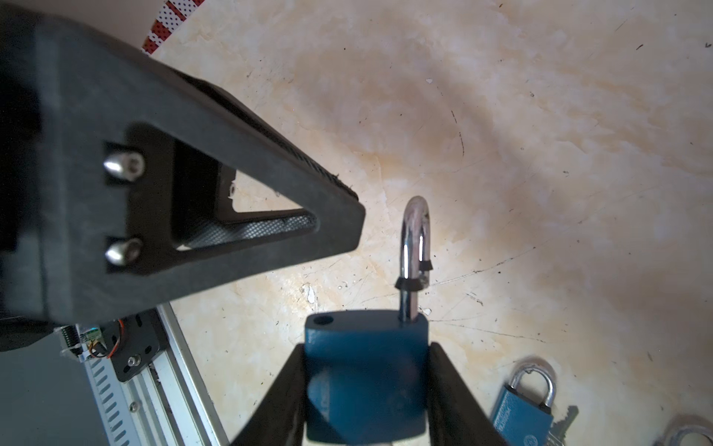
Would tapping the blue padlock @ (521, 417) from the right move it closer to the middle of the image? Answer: Yes
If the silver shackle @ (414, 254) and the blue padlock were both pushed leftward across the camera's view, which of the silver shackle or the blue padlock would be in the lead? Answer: The silver shackle
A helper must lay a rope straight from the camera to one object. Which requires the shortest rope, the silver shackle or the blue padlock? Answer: The silver shackle
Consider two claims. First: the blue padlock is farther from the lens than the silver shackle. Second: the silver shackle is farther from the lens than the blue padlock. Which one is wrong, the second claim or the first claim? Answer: The second claim
